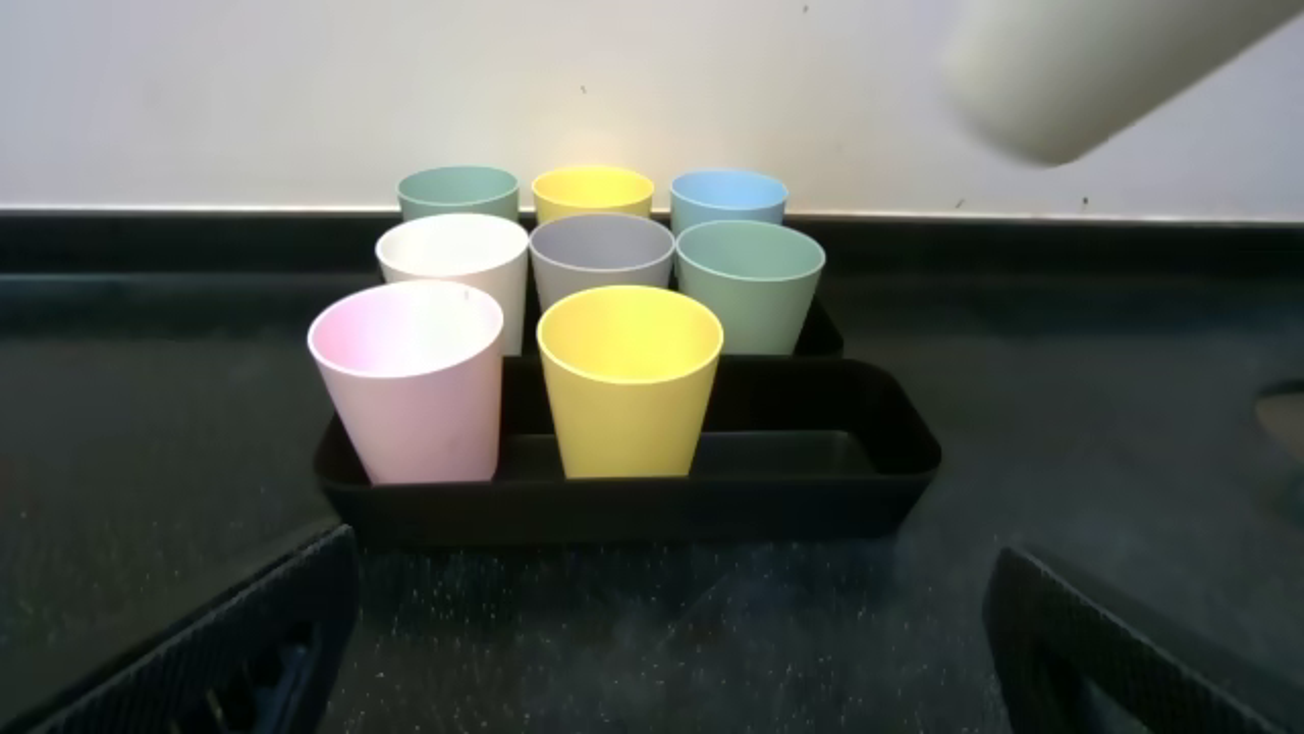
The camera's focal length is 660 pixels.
Find the true width of the pink cup at (408, 378). [cm] Reply in plain English.
Answer: Close to 6.7 centimetres.
Which one is less deep in the scene, the green cup at (748, 284) or the pink cup at (408, 378)? Reply in plain English.
Answer: It looks like the pink cup is nearer.
